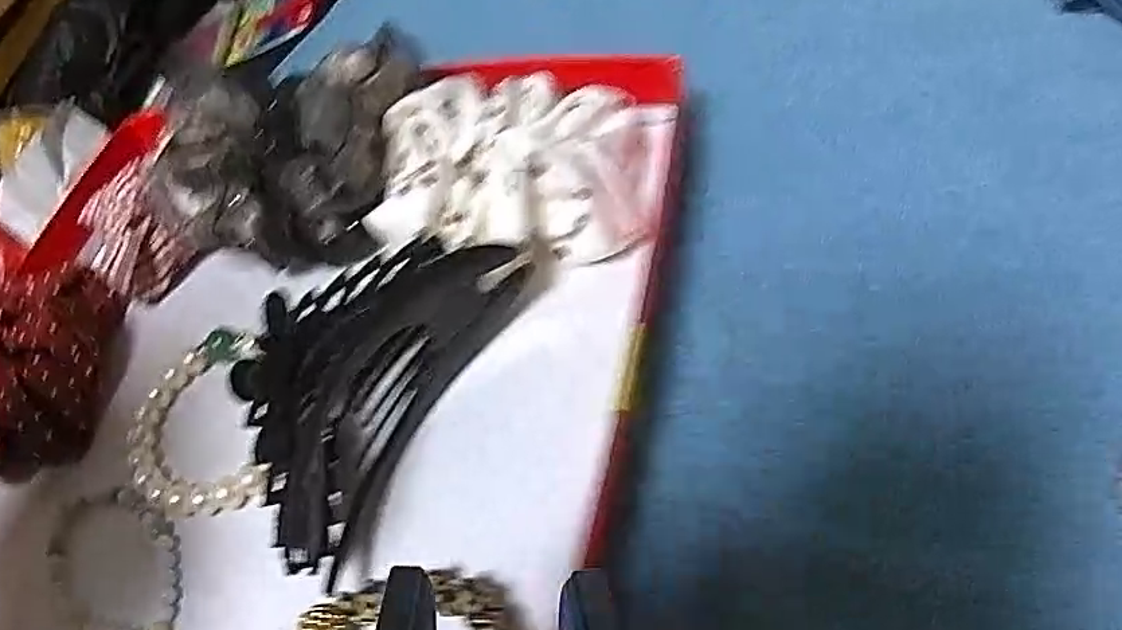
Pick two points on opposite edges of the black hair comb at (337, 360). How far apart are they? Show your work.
True span ≈ 5.4 cm
Edges: (264, 310), (422, 419)
Span in the image = √((422 - 264)² + (419 - 310)²) = 192 px
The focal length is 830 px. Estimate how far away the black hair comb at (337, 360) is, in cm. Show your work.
Depth = focal length · true span / span in the image = 830 · 5.4 / 192 = 23.3 cm
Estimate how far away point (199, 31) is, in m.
0.98
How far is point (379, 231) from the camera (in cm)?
24.0
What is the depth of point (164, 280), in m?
0.30
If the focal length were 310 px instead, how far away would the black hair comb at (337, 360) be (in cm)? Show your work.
Depth = focal length · true span / span in the image = 310 · 5.4 / 192 = 8.7 cm
